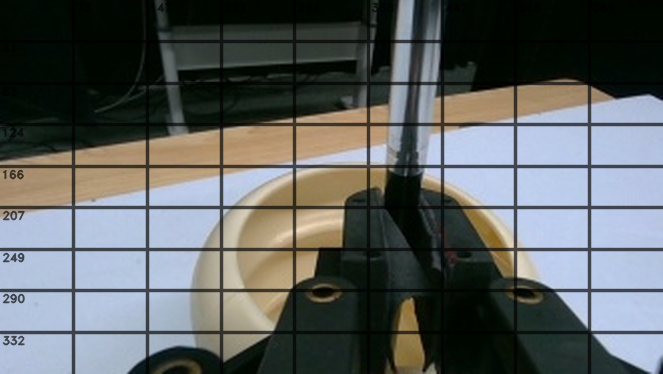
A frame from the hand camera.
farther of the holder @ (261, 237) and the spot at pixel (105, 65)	spot at pixel (105, 65)
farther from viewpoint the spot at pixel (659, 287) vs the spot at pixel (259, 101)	spot at pixel (259, 101)
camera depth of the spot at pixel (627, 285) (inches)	10.0
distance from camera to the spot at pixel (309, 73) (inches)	84.9
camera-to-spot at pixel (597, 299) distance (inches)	9.6
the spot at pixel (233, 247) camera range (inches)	4.6
